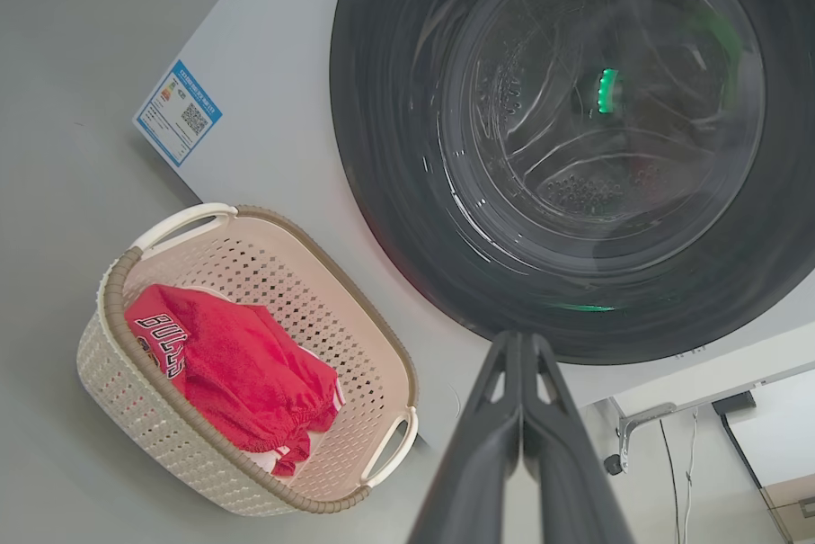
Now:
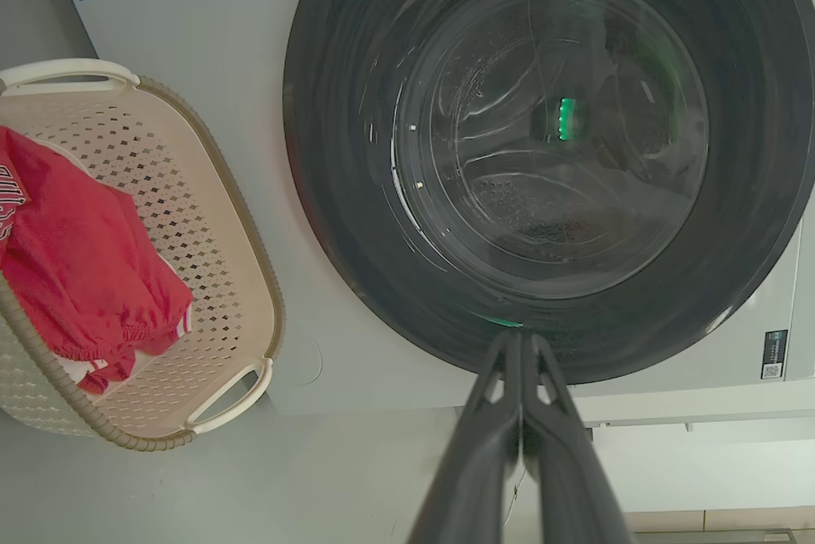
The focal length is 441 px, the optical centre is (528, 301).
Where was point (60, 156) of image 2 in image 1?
[202, 292]
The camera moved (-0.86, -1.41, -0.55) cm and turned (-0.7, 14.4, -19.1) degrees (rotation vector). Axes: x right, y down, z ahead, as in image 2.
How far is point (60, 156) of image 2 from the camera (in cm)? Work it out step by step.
Match in image 1: (202, 292)
Lens distortion: too large to triangulate
Depth ≈ 30.5 cm
